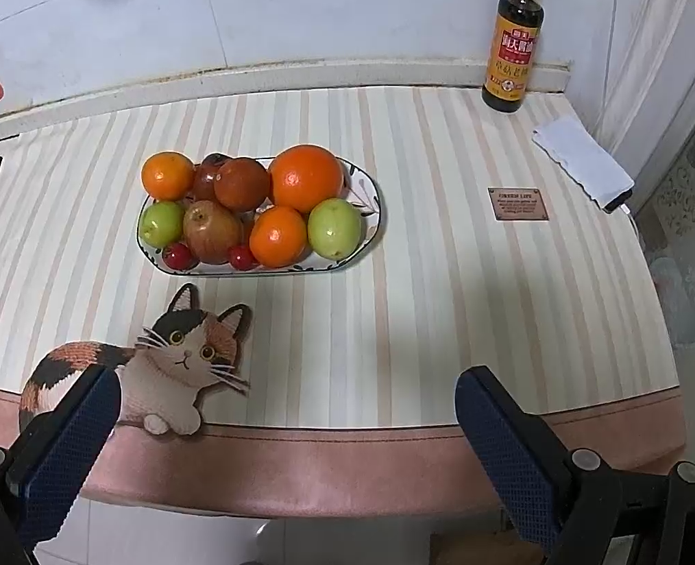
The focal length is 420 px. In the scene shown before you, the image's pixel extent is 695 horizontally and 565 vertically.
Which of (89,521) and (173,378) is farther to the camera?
(89,521)

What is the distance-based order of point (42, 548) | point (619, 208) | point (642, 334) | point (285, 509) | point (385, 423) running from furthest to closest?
point (42, 548)
point (619, 208)
point (642, 334)
point (385, 423)
point (285, 509)

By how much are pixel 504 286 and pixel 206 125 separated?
45.7cm

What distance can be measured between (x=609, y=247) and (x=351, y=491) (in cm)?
41.5

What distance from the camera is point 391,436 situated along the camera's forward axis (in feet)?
1.233

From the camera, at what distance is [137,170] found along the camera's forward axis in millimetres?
526

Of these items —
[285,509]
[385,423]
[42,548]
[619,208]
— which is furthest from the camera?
[42,548]

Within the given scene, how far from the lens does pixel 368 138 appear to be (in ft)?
1.785

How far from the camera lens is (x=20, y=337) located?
407 millimetres

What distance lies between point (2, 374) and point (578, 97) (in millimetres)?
954

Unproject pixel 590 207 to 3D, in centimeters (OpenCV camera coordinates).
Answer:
(32.8, -9.1, 49.4)

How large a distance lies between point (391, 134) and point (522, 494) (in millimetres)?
527

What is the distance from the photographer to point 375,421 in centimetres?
38.2

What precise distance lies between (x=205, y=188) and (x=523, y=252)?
14.41 inches

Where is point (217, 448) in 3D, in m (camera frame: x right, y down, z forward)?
(-0.118, 0.159, 0.367)

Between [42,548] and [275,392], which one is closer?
[275,392]

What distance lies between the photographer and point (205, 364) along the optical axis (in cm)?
40.5

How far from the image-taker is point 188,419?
378 millimetres

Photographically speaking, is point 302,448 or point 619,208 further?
point 619,208

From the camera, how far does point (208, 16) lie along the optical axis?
475 millimetres

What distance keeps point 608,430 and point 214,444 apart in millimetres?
402

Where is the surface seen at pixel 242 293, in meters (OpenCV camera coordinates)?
(-0.111, 0.012, 0.441)

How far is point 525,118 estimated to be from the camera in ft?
1.869
